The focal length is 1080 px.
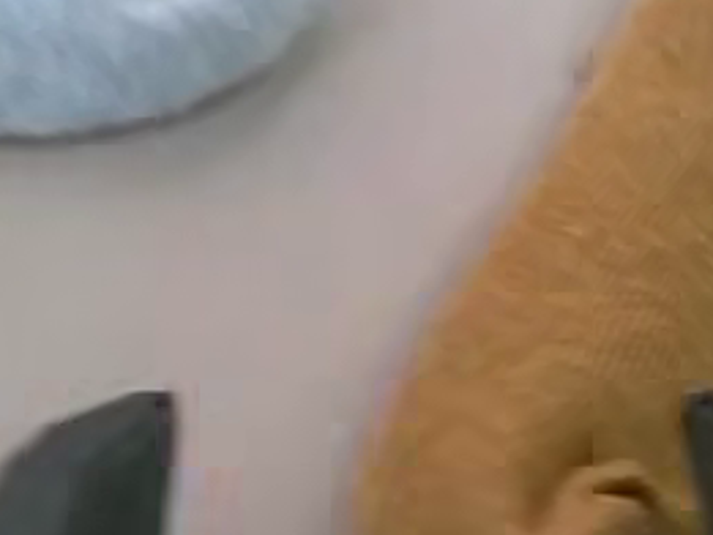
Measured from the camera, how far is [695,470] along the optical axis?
3.88 inches

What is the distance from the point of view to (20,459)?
91mm

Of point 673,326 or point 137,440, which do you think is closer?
point 137,440

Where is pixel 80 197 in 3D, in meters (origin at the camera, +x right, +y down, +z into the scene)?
(-0.033, -0.008, 0.129)

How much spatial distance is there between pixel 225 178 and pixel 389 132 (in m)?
0.023

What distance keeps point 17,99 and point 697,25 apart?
94 millimetres

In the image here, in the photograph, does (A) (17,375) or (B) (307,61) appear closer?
(A) (17,375)

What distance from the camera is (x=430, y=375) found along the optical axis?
0.121m

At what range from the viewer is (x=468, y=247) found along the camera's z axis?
133mm

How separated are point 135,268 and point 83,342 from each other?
1.1 centimetres

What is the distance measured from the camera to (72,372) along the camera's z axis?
0.115 m

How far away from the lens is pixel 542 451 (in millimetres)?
113

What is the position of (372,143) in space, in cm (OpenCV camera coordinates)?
(0.2, -1.6, 14.2)

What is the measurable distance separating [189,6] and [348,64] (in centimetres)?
2.5

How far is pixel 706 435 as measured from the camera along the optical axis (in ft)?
0.319

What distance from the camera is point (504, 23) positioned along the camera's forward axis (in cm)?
15.9

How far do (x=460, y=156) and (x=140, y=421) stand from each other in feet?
0.197

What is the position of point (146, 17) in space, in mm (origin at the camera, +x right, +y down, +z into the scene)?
(-26, -30, 132)

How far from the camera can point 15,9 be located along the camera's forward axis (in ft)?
0.422

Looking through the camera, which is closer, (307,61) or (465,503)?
(465,503)
